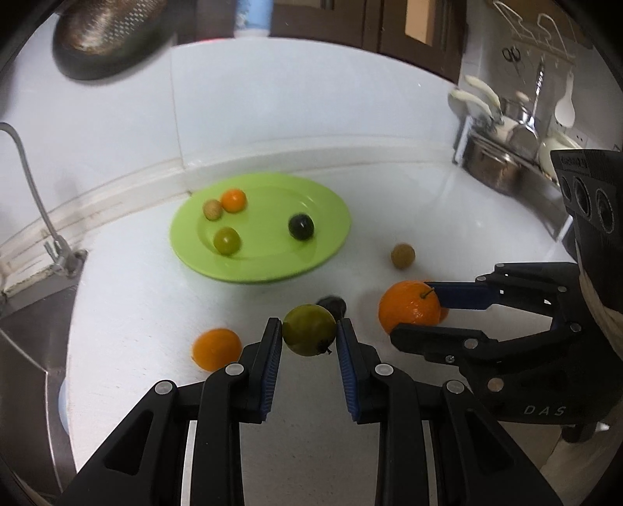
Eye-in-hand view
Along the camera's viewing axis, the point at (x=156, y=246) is 256mm out.
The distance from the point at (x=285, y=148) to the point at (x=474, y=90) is 620mm.
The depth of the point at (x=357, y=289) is 228mm.
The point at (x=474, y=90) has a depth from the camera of 435mm.
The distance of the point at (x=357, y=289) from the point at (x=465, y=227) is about 249mm.
